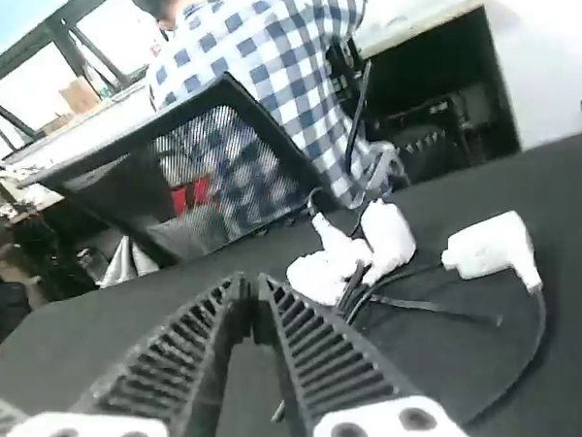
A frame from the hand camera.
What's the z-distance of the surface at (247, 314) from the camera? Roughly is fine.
122 mm, roughly.
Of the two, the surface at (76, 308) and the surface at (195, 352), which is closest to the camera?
The surface at (195, 352) is nearer the lens.
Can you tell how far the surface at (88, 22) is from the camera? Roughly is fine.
It's roughly 1727 mm from the lens.
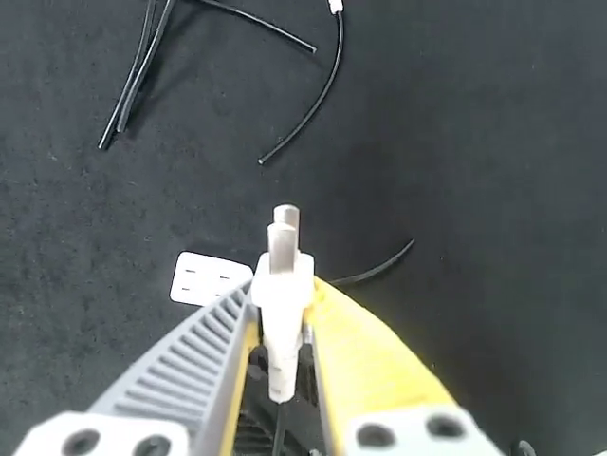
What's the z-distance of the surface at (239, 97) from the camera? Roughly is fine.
307 mm, roughly.
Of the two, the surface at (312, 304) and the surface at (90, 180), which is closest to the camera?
The surface at (312, 304) is nearer the lens.
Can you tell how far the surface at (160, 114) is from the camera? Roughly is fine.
It's roughly 294 mm from the lens.
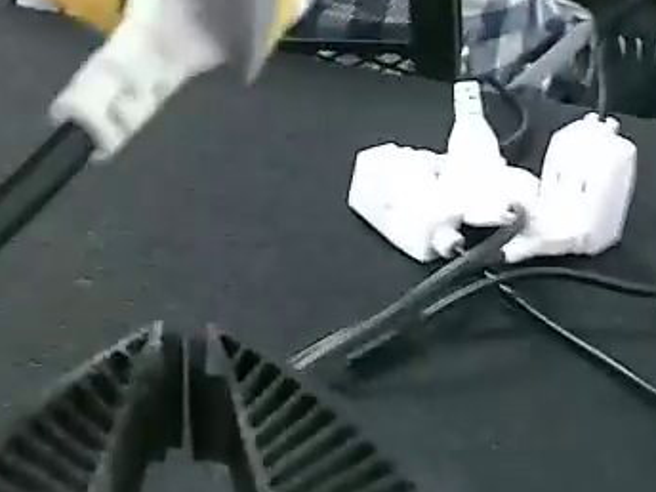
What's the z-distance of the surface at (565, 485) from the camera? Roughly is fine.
279 mm, roughly.
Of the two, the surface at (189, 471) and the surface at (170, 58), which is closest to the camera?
The surface at (170, 58) is nearer the lens.
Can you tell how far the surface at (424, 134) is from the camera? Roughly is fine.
It's roughly 437 mm from the lens.
